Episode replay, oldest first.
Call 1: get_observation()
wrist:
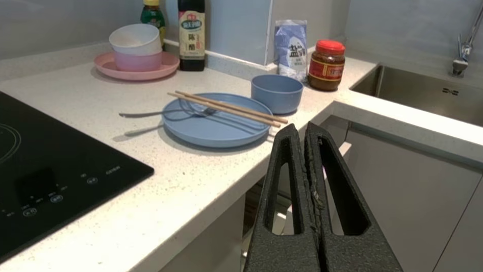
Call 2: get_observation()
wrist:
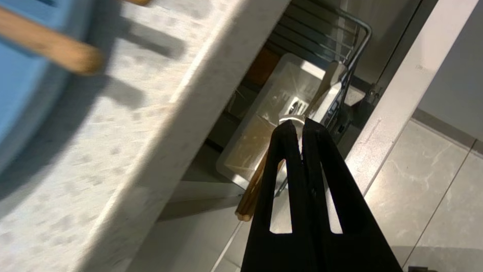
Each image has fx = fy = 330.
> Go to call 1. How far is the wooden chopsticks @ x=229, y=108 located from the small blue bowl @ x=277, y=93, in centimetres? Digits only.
10.6
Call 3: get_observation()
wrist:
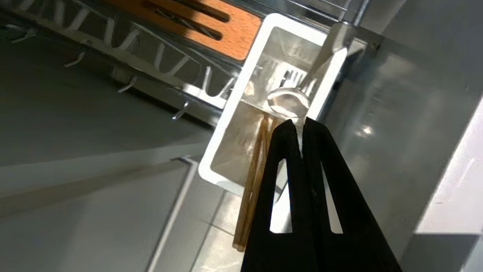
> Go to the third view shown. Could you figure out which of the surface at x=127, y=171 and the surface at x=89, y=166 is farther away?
surface at x=127, y=171
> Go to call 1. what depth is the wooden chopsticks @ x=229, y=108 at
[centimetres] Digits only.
64.1
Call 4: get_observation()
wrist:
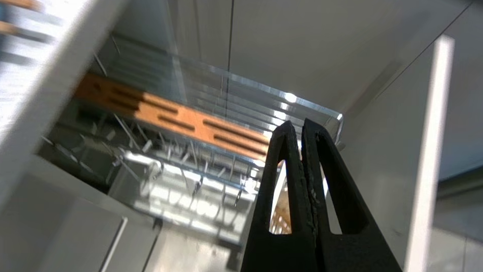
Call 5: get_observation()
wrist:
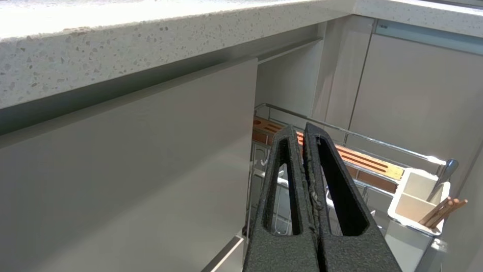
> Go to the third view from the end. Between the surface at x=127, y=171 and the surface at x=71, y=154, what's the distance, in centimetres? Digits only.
7.9
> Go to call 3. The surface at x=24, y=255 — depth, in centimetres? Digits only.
23.1
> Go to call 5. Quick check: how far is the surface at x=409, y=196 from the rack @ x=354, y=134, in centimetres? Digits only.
28.5
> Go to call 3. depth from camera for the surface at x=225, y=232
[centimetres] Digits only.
91.5
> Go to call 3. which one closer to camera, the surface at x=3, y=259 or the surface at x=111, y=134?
surface at x=3, y=259
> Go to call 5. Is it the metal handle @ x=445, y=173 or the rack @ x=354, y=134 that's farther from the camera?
rack
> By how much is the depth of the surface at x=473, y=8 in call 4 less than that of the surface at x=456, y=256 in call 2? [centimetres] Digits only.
35.8
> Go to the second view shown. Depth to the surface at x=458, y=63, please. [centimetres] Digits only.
48.7
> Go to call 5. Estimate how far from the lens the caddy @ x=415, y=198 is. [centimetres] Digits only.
52.2
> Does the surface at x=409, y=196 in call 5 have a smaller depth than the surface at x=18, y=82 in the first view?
yes
